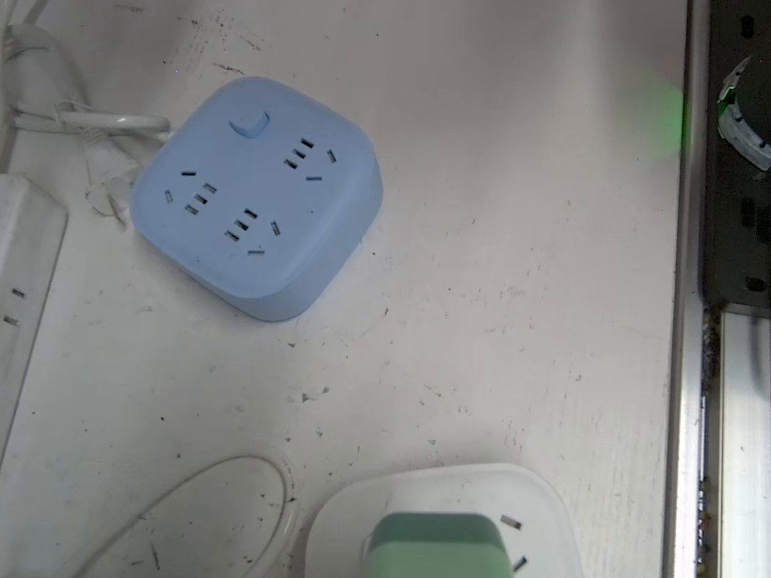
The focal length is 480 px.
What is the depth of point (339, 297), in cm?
23.5
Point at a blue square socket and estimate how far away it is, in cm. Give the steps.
Pixel: (255, 199)
Edge pixels: (196, 277), (329, 109)
Size in the image = √((329 − 196)² + (277 − 109)²) = 214 px
Actual size ≈ 9.7 cm
Distance from the camera = focal length × actual size ÷ size in the image = 480 × 9.7 ÷ 214 = 21.8 cm
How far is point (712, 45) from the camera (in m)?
0.259
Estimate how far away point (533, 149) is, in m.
0.255
